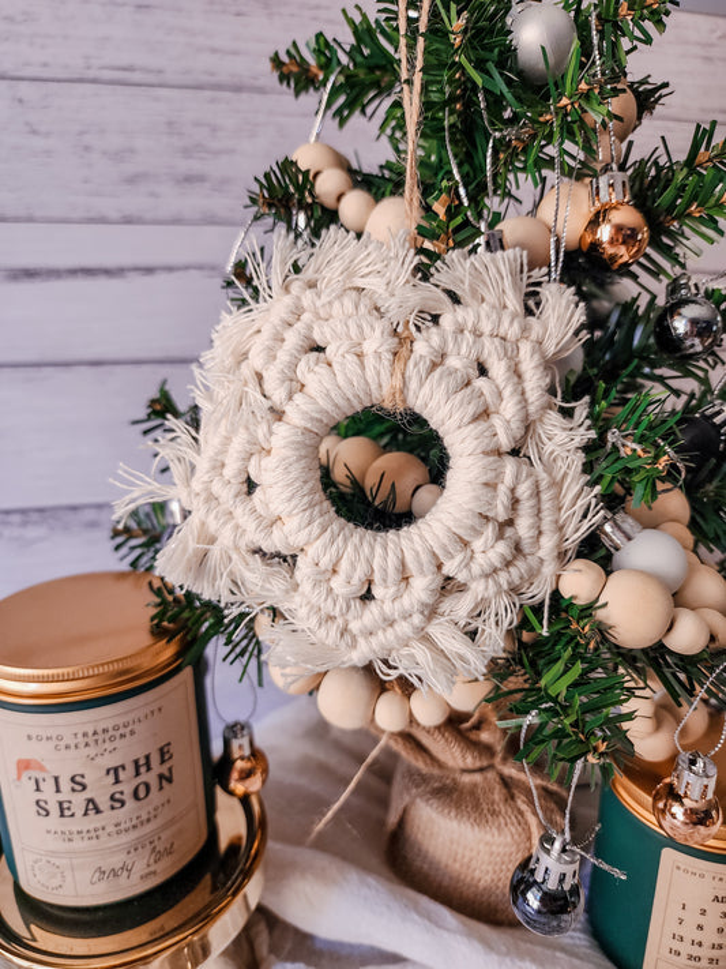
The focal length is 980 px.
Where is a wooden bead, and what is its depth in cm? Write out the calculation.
Position in the image: (635, 608)
Edge pixels: (625, 568), (643, 648)
Span in the image = √((643 - 625)² + (648 - 568)²) = 82 px
Real span ≈ 2.6 cm
Depth = focal length × real span / span in the image = 980 × 2.6 / 82 = 31.1 cm
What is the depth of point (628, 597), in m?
0.311
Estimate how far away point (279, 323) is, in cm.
32.6
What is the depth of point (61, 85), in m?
0.473
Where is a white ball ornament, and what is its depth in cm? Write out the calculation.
Position in the image: (654, 558)
Edge pixels: (620, 548), (687, 568)
Span in the image = √((687 - 620)² + (568 - 548)²) = 70 px
Real span ≈ 2.3 cm
Depth = focal length × real span / span in the image = 980 × 2.3 / 70 = 32.2 cm
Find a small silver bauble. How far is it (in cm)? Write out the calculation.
Position in the image: (548, 887)
Edge pixels: (544, 934), (552, 836)
Span in the image = √((552 - 544)² + (934 - 836)²) = 98 px
Real span ≈ 3.5 cm
Depth = focal length × real span / span in the image = 980 × 3.5 / 98 = 35.0 cm
